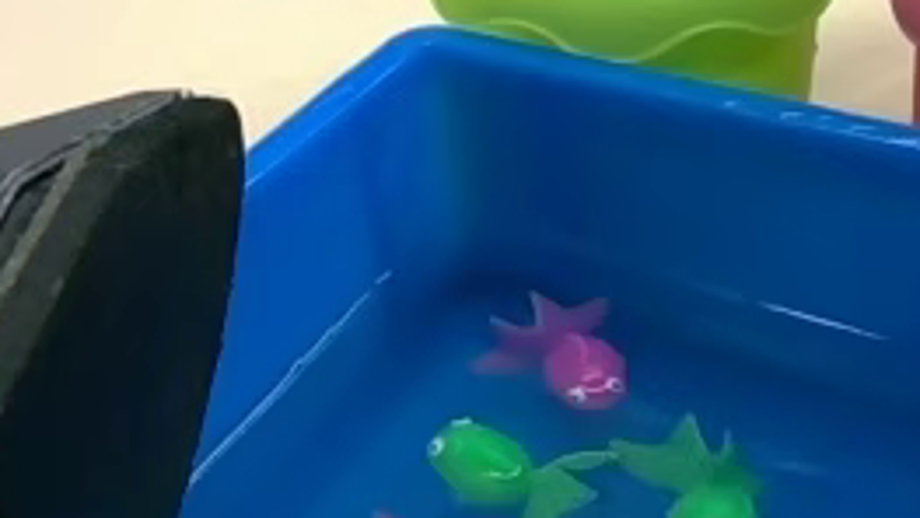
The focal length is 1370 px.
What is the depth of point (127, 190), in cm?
7.5
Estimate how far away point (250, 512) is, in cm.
28.5
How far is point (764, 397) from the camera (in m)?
0.310
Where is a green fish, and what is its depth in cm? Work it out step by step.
Position in the image: (484, 467)
Edge pixels: (434, 466), (591, 503)
Apparent size = sqrt((591 - 434)^2 + (503 - 466)^2) = 161 px
True size ≈ 3.4 cm
Distance = focal length * true size / apparent size = 1370 * 3.4 / 161 = 28.9 cm
